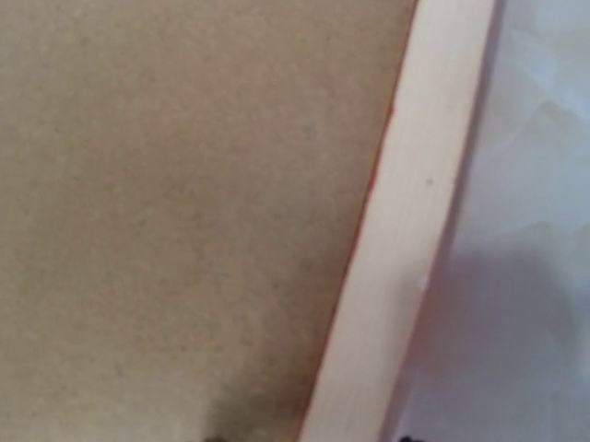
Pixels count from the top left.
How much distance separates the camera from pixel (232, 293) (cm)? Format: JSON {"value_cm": 10.2}
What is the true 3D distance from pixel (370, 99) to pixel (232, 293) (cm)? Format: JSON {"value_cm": 5.1}
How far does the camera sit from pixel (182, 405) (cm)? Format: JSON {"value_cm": 10.2}
